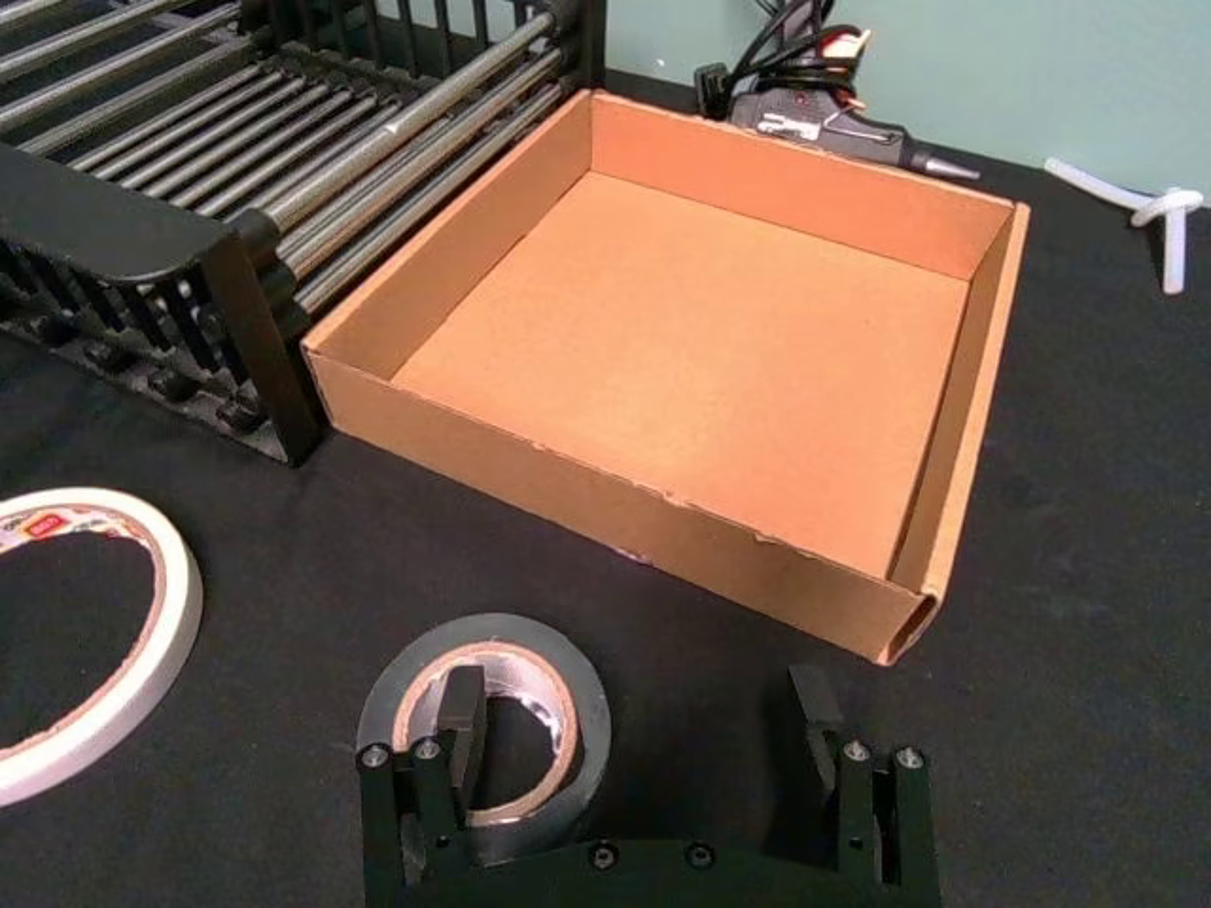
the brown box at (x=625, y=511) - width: 20 centimeters.
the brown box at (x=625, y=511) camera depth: 22 centimeters.
